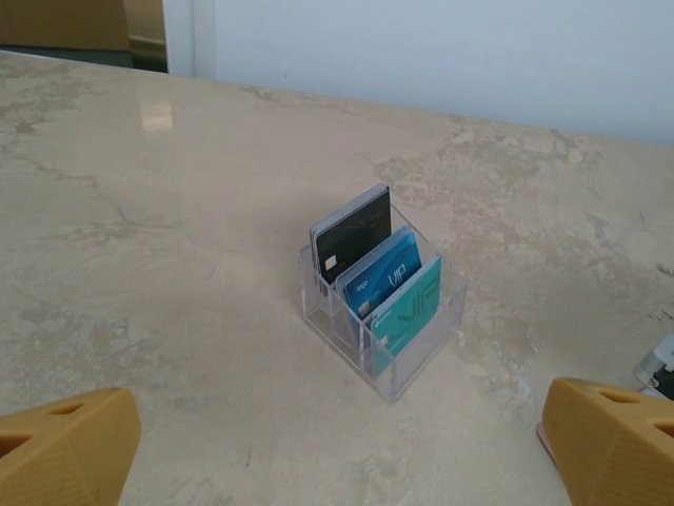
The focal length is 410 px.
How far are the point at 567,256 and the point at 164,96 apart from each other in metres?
0.50

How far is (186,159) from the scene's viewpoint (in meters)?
0.42

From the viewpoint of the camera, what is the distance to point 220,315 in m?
0.32

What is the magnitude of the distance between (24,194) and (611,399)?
42.9cm

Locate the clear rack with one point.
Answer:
(427, 343)

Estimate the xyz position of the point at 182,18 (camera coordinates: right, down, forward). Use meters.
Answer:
(-0.197, -0.304, 0.535)

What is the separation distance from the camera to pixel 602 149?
2.054 feet

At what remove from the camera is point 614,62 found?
0.62 meters

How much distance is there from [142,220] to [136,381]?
146mm

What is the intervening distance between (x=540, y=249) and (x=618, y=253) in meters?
0.11

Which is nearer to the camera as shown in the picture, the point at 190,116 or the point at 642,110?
the point at 190,116

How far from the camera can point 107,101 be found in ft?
1.49

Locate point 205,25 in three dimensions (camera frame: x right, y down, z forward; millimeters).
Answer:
(-170, -300, 545)

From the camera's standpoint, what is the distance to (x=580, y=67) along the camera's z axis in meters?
0.62

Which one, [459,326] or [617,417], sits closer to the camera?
[617,417]

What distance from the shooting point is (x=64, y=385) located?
0.27 m

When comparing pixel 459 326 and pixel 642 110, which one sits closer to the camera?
pixel 459 326

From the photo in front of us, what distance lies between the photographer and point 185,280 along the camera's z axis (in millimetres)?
334
